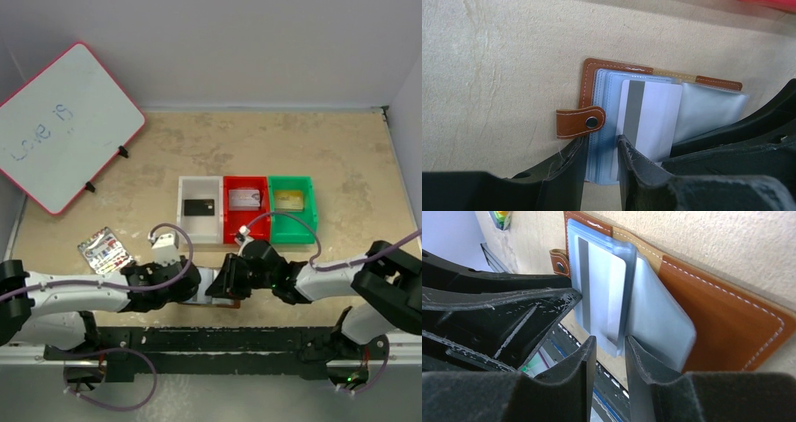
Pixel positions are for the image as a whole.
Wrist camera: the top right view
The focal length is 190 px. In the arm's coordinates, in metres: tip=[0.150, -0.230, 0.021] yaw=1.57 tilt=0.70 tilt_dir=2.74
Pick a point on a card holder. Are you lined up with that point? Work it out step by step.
Card holder: at (592, 72)
Going straight down, the gripper lands at: (601, 138)
Offset right in the image: about -0.005 m
Offset up in the image: about 0.052 m
Image right, in the arm's axes = (cos(yaw), sin(yaw)) = (cos(1.57), sin(1.57)) = (0.001, 1.000)
Image up, in the arm's axes = (-sin(yaw), cos(yaw)) = (-1.000, 0.001)
Move = offset right * image right + offset up * image up = -0.005 * (0.001, 1.000) + 0.052 * (-1.000, 0.001) = (-0.052, -0.005) m
Target = tip + move = (0.150, -0.230) + (-0.052, -0.005) = (0.098, -0.235) m
Length of the move = sqrt((-0.052)^2 + (-0.005)^2) = 0.052 m
Lined up (within 0.02 m)? 0.052 >= 0.02, so no
